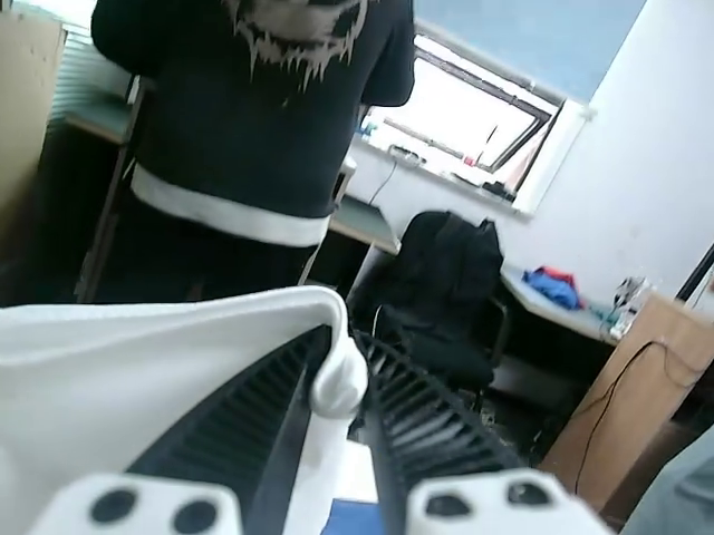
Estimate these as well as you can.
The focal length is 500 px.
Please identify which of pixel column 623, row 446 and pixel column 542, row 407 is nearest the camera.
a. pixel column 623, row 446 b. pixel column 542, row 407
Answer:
a
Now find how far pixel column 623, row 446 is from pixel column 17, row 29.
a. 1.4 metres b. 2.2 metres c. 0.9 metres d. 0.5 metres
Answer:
b
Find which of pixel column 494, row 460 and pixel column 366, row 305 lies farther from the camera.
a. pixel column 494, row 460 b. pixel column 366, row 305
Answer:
b
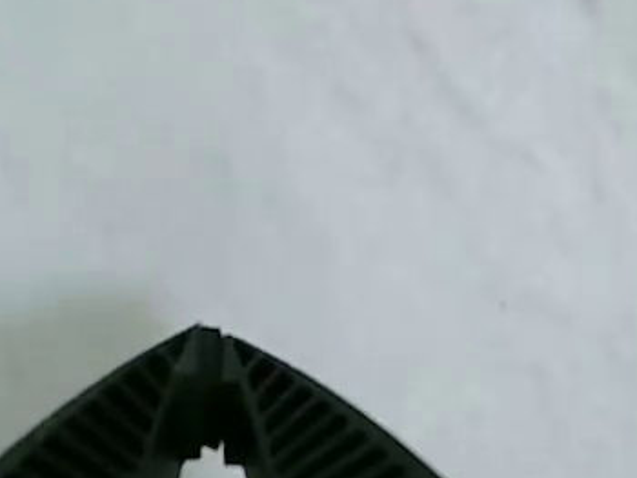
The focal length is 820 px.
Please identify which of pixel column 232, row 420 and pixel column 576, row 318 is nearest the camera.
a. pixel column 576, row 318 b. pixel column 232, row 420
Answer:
b
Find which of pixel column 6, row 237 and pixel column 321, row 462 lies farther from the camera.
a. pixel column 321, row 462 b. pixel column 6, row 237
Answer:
b
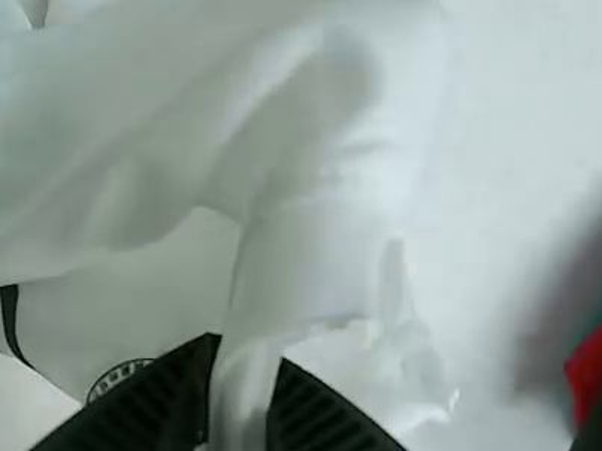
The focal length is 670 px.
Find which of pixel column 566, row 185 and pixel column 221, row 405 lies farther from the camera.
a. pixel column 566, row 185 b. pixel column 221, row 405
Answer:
a
